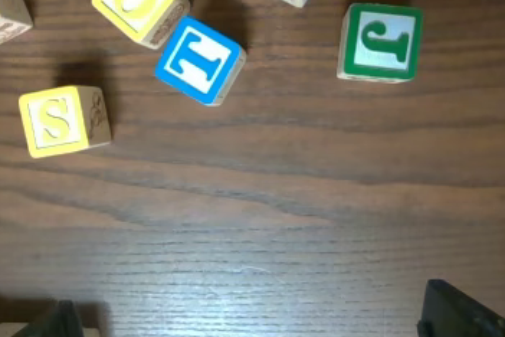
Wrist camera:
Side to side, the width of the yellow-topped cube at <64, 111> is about 38 millimetres.
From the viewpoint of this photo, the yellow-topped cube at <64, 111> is 215 millimetres away.
